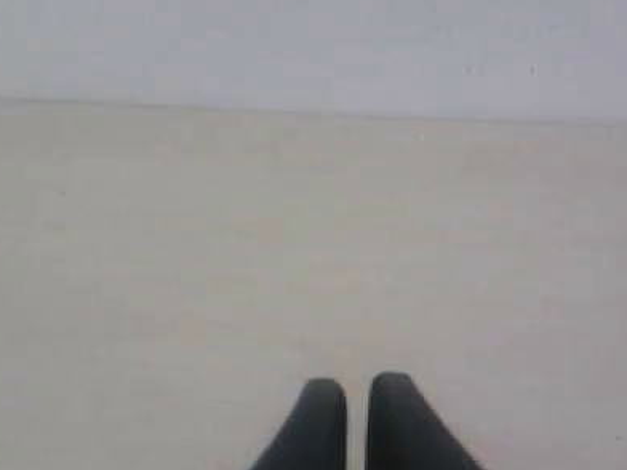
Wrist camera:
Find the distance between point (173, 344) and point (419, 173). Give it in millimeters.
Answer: Approximately 257 mm.
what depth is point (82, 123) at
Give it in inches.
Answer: I'd say 26 in.
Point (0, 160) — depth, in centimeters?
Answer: About 61 cm from the camera.
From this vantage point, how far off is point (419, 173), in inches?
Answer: That's 24 in.
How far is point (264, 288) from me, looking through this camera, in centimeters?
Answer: Point (264, 288) sits about 47 cm away.
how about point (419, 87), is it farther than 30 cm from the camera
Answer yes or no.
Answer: Yes
